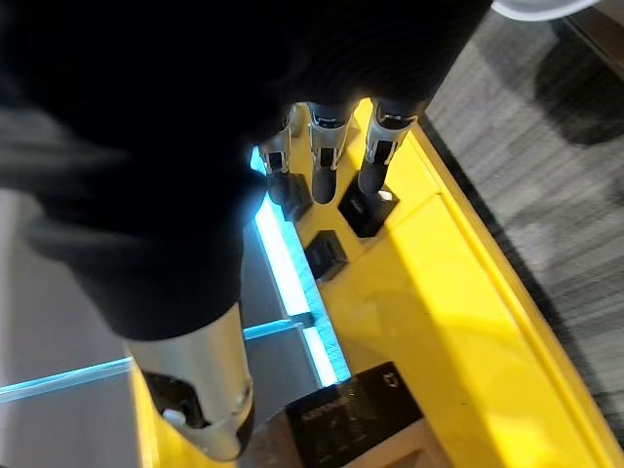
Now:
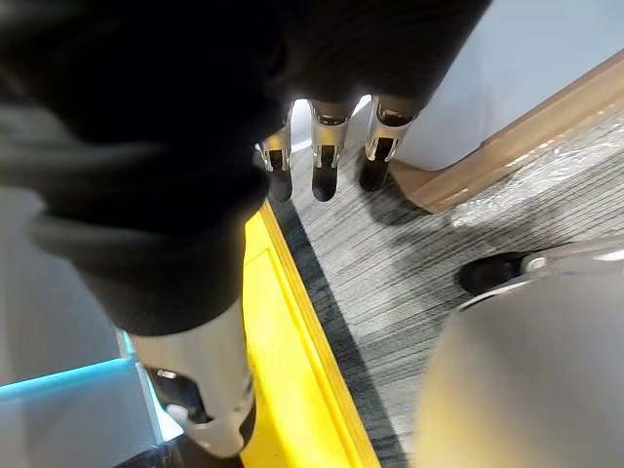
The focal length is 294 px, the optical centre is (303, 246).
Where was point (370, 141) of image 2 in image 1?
on the gripper
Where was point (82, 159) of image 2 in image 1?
on the gripper
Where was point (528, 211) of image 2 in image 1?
out of view
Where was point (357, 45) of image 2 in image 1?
on the gripper
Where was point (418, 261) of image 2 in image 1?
out of view
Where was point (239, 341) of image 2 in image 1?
on the gripper
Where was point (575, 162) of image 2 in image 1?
out of view
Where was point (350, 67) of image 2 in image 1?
on the gripper
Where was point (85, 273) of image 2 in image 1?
on the gripper
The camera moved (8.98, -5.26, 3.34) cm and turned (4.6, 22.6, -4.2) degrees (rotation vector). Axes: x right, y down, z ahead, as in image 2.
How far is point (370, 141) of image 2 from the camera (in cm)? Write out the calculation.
Match in image 1: it moves with the camera, so can't triangulate
Depth ≈ 13.7 cm
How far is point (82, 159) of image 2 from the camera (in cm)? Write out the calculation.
Match in image 1: it moves with the camera, so can't triangulate
Depth ≈ 4.6 cm
